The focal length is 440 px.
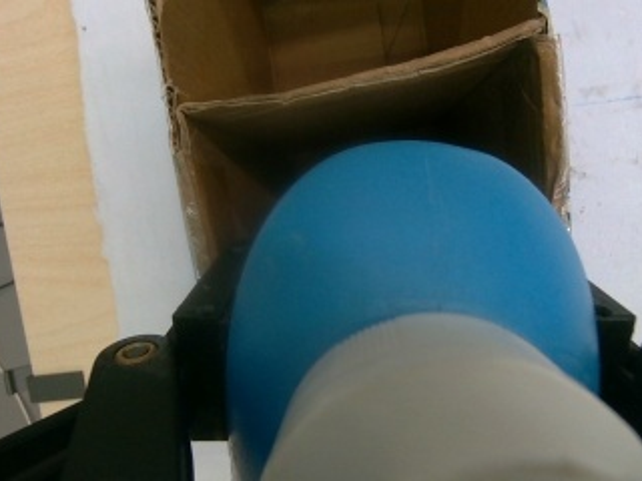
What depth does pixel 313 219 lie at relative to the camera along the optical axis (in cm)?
7.6

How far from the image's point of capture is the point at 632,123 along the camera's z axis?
248 millimetres

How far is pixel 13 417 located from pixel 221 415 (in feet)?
4.45

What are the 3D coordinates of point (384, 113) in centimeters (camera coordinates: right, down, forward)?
(2.3, -4.7, 16.0)

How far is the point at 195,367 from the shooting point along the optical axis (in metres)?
0.08

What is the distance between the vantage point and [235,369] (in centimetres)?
7.4

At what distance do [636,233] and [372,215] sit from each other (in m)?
0.26

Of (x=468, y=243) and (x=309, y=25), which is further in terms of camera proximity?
(x=309, y=25)

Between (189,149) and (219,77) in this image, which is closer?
(189,149)

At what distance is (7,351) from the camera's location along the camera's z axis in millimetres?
1107

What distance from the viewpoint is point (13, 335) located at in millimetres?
1101

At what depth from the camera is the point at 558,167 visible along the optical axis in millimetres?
108

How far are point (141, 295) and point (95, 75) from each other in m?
0.15

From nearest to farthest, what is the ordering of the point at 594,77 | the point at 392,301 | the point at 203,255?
the point at 392,301 < the point at 203,255 < the point at 594,77

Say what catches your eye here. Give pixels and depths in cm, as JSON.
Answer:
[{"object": "open cardboard box", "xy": [215, 111], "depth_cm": 11.7}, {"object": "blue bottle", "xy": [416, 291], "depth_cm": 6.6}]

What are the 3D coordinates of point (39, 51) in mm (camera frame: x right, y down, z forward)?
(-193, -130, 306)

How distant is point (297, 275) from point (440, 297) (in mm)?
23

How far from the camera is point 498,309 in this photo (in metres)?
0.07
